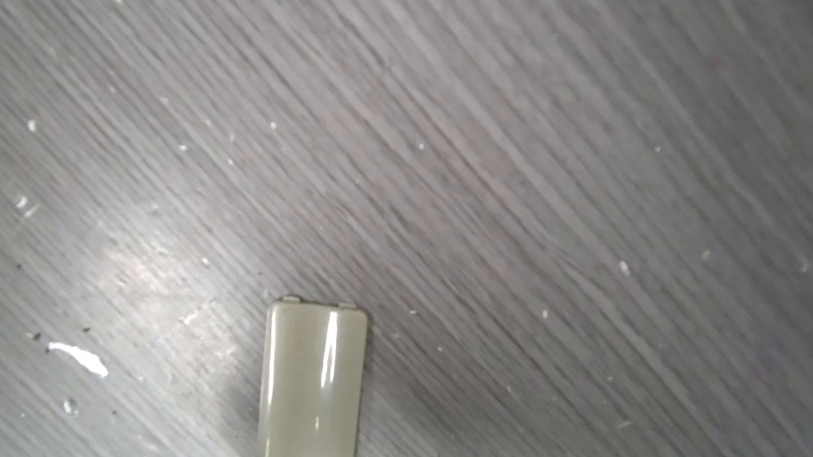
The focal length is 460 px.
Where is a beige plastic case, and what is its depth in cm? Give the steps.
Location: (315, 334)
Edges: (259, 421), (356, 431)
Apparent span = sqrt((356 - 259)**2 + (431 - 421)**2) = 98 px
Actual span ~ 2.4 cm
Depth = focal length * actual span / apparent span = 460 * 2.4 / 98 = 11.3 cm
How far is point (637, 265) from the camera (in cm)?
10.4
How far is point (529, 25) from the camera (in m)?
0.10
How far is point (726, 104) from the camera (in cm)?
9.6
